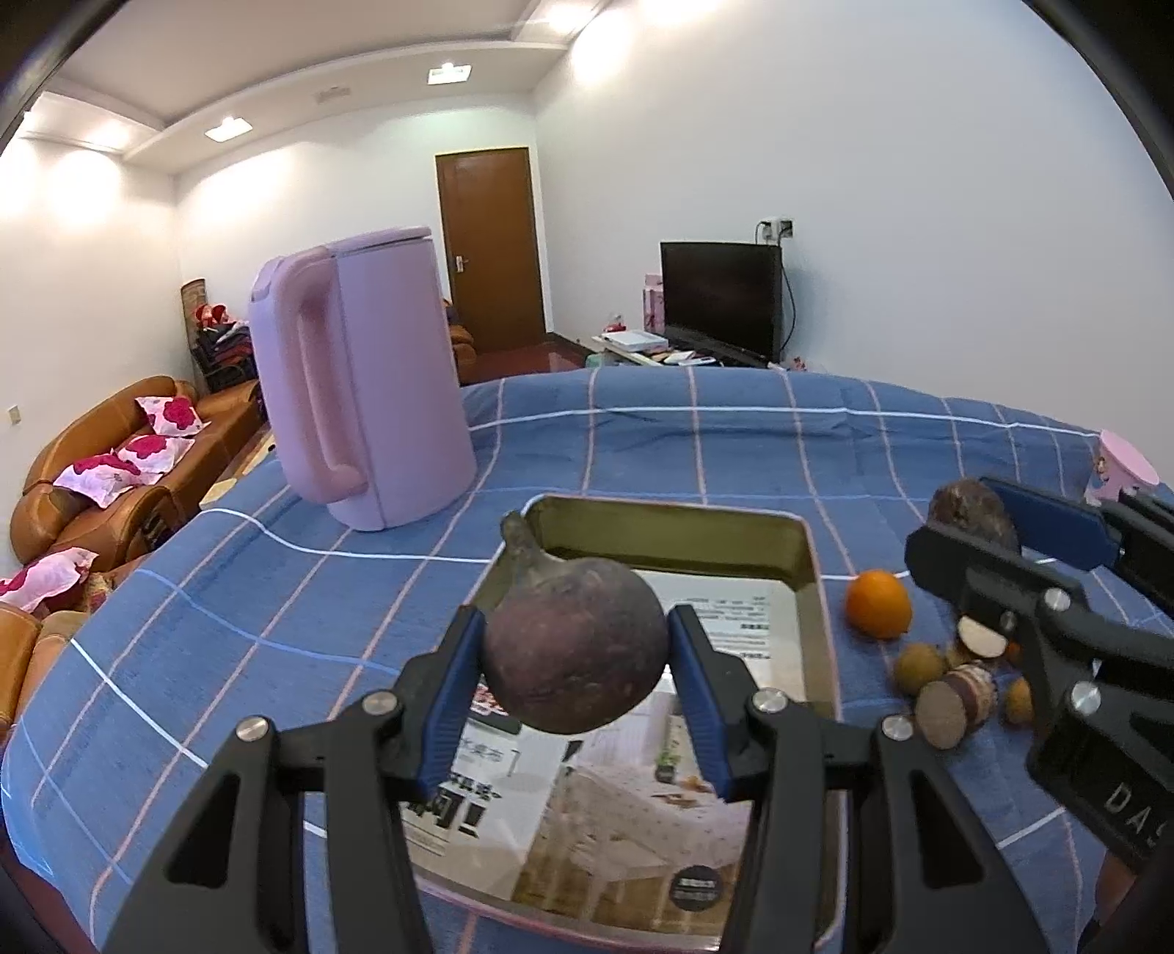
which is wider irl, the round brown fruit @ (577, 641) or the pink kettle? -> the pink kettle
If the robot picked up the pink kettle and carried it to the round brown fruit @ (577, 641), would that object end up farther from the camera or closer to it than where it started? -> closer
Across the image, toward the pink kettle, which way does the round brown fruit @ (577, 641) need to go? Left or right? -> left
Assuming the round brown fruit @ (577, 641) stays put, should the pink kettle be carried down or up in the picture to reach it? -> down
